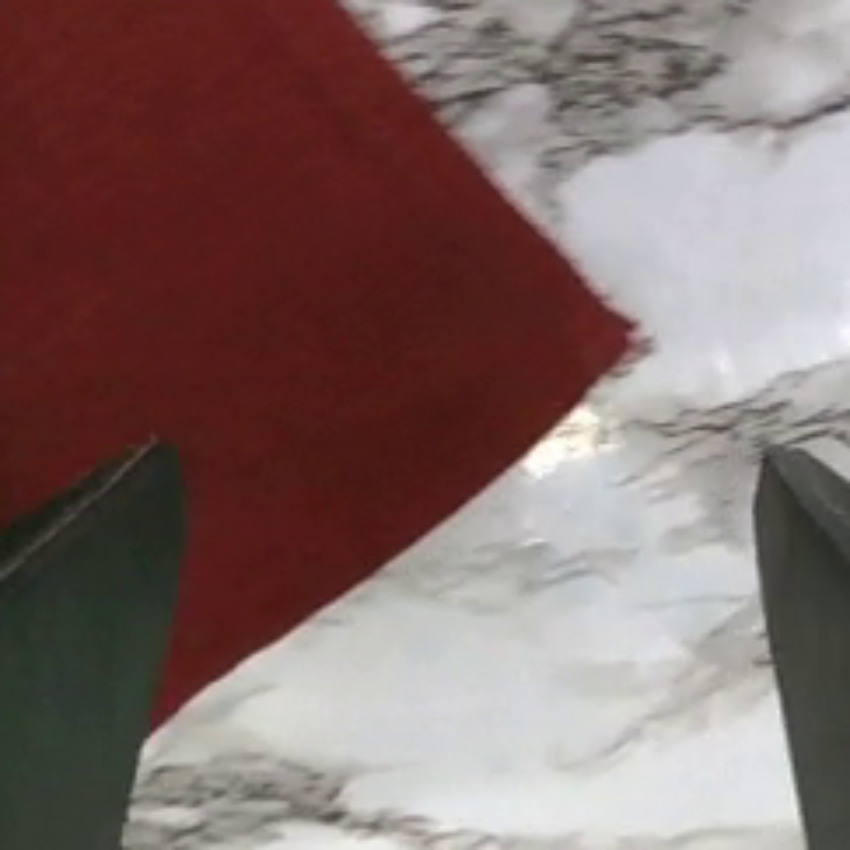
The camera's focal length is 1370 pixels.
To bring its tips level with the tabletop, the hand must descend 0.05 m.
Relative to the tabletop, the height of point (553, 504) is 0.00 m.
